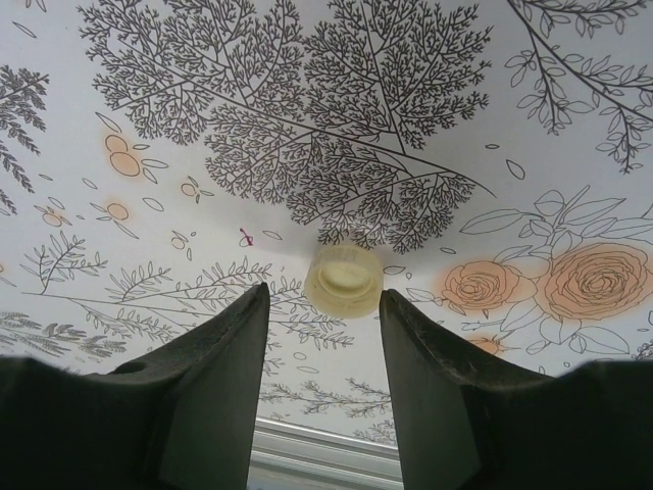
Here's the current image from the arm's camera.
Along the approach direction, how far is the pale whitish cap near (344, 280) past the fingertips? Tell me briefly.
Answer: 0.9 cm ahead.
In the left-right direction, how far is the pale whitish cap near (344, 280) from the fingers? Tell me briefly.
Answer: 0.8 cm right, approximately.
